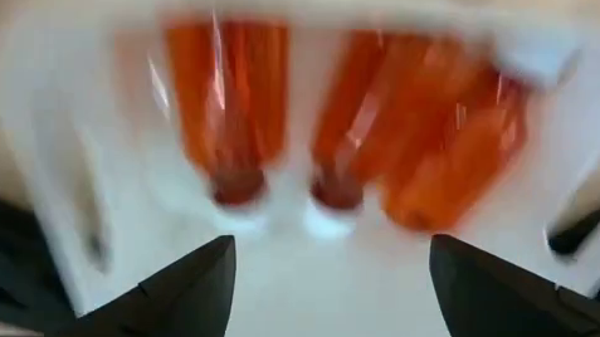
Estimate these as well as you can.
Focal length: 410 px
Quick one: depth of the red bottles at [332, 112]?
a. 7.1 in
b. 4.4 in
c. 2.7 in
a
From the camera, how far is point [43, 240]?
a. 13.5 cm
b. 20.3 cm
b
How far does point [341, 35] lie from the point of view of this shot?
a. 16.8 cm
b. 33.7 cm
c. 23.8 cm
a
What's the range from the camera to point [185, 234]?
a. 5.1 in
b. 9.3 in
b
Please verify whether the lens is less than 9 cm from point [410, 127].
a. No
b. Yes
a
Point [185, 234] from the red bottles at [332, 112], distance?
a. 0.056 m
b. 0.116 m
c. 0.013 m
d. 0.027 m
b
